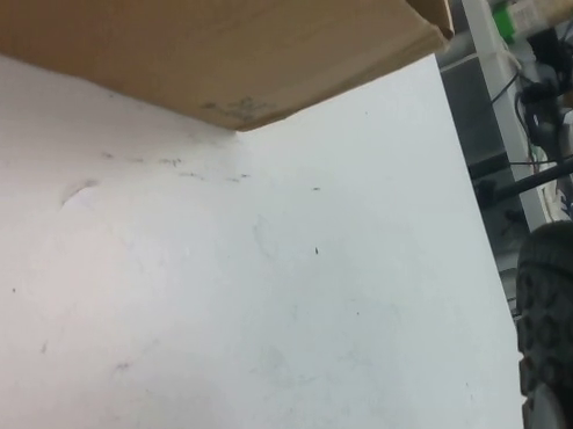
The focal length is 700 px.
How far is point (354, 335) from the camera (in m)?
0.442
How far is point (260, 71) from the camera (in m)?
0.299
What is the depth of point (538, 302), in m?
0.112
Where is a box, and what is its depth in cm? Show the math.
Position in the image: (236, 64)
Endpoints: (38, 64), (404, 64)
Size in the image = 404 - 38 = 366 px
Real size: about 15.4 cm
Depth = focal length * real size / size in the image = 700 * 15.4 / 366 = 29.5 cm
